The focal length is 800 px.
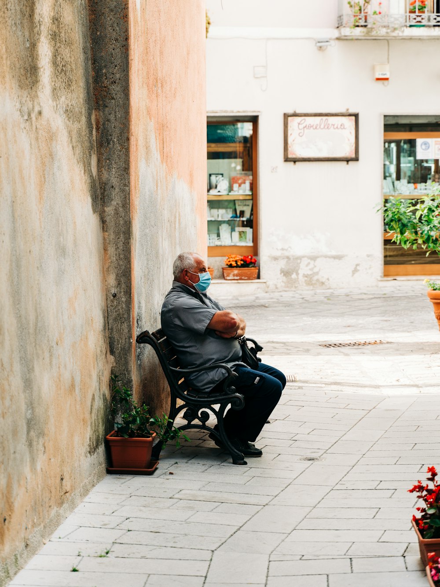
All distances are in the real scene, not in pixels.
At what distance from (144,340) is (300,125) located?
37.3 ft

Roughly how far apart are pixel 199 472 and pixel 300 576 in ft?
5.65

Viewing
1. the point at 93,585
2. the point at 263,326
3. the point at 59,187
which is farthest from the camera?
the point at 263,326

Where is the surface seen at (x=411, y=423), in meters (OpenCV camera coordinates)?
(1.52, 1.04, 6.37)

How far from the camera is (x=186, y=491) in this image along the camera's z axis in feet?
15.8

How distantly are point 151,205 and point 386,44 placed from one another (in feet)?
38.1

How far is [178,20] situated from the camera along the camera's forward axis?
7.36 m

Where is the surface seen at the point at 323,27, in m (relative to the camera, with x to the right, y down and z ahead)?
(2.06, -5.28, 15.91)

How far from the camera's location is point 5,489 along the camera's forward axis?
3.42 m

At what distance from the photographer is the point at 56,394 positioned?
417cm

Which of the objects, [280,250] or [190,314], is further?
[280,250]

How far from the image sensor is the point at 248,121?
16453 mm

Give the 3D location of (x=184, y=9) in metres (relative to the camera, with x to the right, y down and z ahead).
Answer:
(-0.35, -2.73, 7.73)

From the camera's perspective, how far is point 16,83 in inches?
145

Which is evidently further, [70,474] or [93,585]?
[70,474]

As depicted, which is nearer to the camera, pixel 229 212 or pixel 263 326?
pixel 263 326

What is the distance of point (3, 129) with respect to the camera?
11.5 ft

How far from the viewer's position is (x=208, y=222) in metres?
16.7

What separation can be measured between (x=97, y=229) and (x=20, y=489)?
194 centimetres

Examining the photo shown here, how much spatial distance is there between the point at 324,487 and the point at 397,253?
40.3 feet

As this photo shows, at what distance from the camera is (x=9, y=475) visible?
3.48m

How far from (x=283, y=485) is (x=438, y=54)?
520 inches

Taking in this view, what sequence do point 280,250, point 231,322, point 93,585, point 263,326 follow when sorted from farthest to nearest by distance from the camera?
point 280,250 > point 263,326 > point 231,322 > point 93,585
